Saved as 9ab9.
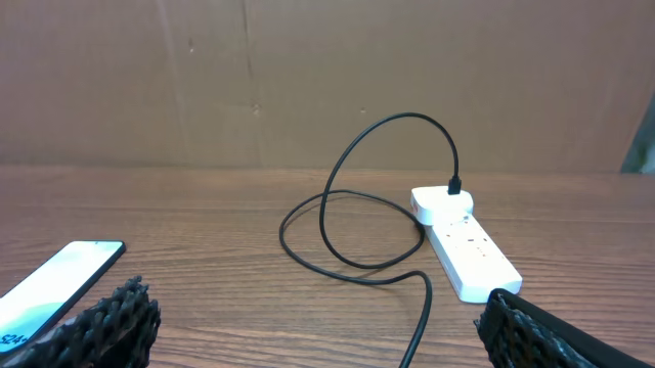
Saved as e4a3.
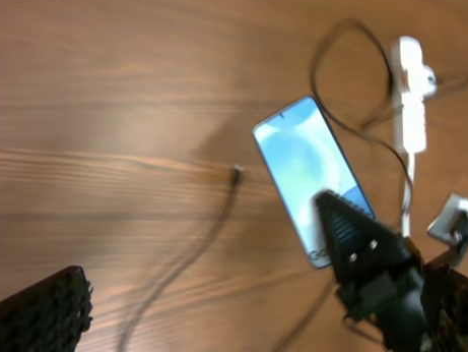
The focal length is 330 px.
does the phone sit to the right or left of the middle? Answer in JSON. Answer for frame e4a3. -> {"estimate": "right"}
